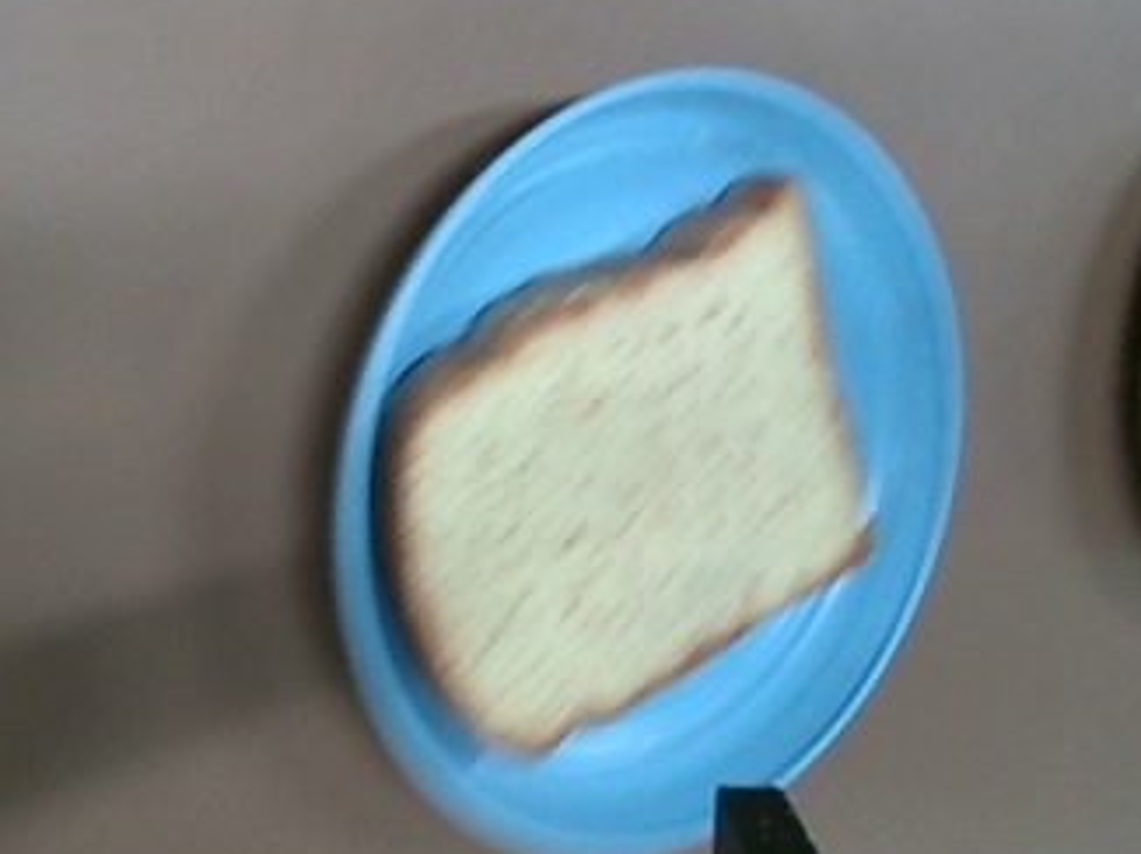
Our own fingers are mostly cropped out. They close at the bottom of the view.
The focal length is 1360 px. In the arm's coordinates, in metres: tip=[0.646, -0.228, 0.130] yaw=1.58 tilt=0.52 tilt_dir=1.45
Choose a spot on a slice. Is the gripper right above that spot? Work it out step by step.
Slice: pixel (621, 470)
Where the gripper would land: (24, 515)
Gap right in the picture: about 0.144 m
Gap up in the picture: about -0.009 m (measured parallel to the ground, though from here the point appears above the landing spot)
Picture right, in the arm's axes = (cos(yaw), sin(yaw)) = (cos(1.58), sin(1.58)) = (-0.009, 1.000)
Picture up, in the arm's axes = (-sin(yaw), cos(yaw)) = (-1.000, -0.009)
Move = gap right * picture right + gap up * picture up = 0.144 * (-0.009, 1.000) + (-0.009) * (-1.000, -0.009) = (0.008, 0.144) m
Goal = tip + move = (0.646, -0.228) + (0.008, 0.144) = (0.654, -0.084) m
Length of the move = sqrt(0.008^2 + 0.144^2) = 0.144 m
Lined up (within 0.02 m)? 0.144 >= 0.02, so no
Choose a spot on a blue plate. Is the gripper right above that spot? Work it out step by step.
Blue plate: pixel (645, 148)
Where the gripper would land: (24, 515)
Gap right in the picture: about 0.161 m
Gap up in the picture: about 0.071 m
Picture right, in the arm's axes = (cos(yaw), sin(yaw)) = (cos(1.58), sin(1.58)) = (-0.009, 1.000)
Picture up, in the arm's axes = (-sin(yaw), cos(yaw)) = (-1.000, -0.009)
Move = gap right * picture right + gap up * picture up = 0.161 * (-0.009, 1.000) + 0.071 * (-1.000, -0.009) = (-0.072, 0.160) m
Goal = tip + move = (0.646, -0.228) + (-0.072, 0.160) = (0.574, -0.068) m
Length of the move = sqrt((-0.072)^2 + 0.160^2) = 0.175 m
Lined up (within 0.02 m)? 0.175 >= 0.02, so no
